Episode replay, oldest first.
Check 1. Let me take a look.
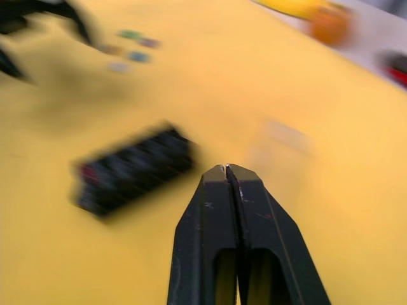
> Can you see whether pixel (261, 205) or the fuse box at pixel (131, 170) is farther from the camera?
My answer is the fuse box at pixel (131, 170).
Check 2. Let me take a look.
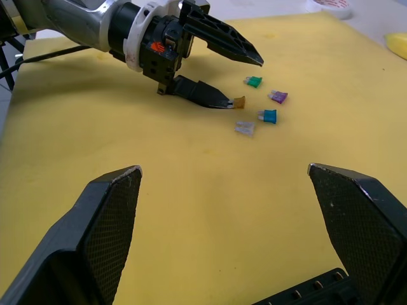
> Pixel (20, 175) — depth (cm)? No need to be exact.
I'd say 20 centimetres.
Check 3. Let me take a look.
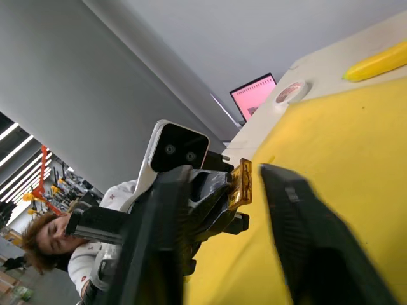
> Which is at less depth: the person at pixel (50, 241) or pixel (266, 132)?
That would be pixel (266, 132).
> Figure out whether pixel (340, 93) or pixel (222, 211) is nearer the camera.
Pixel (222, 211) is nearer.
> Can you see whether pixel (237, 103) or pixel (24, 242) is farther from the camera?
Pixel (237, 103) is the farther one.
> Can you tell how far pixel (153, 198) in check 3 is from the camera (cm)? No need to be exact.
7 centimetres from the camera.
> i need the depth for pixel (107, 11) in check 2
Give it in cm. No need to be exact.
23 centimetres or so.
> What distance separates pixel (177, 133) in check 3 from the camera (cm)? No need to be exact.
Pixel (177, 133) in check 3 sits about 21 centimetres away.
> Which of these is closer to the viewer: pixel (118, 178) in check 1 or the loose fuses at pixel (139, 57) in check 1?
Pixel (118, 178) in check 1 is nearer.
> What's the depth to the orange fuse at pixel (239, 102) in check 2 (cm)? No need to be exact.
Estimated at 27 centimetres.
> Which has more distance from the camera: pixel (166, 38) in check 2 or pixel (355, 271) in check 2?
Looks like pixel (166, 38) in check 2.
